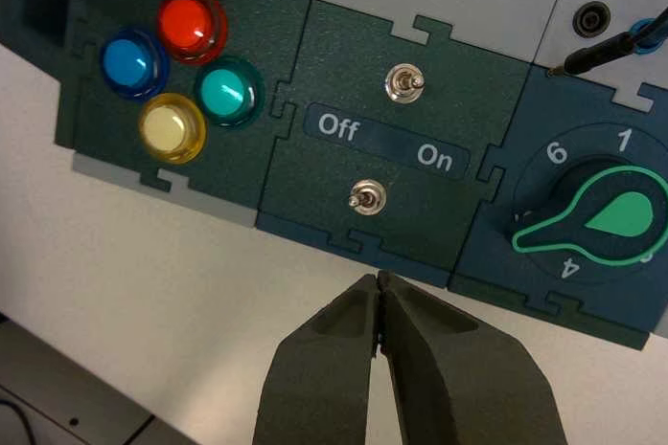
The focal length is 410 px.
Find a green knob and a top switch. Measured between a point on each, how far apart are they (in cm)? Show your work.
Green knob: at (621, 216), depth ~ 16.3 cm
Top switch: at (404, 84), depth ~ 18.0 cm
Difference in the image plane ~ 10.3 cm
Depth difference = 18.0 - 16.3 = 1.7 cm
Total distance = sqrt(difference in the image plane**2 + depth difference**2) = sqrt(10.3**2 + 1.7**2) = 10.4 cm
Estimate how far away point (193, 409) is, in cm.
32.3
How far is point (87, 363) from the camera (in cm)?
32.5
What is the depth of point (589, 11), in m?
0.166
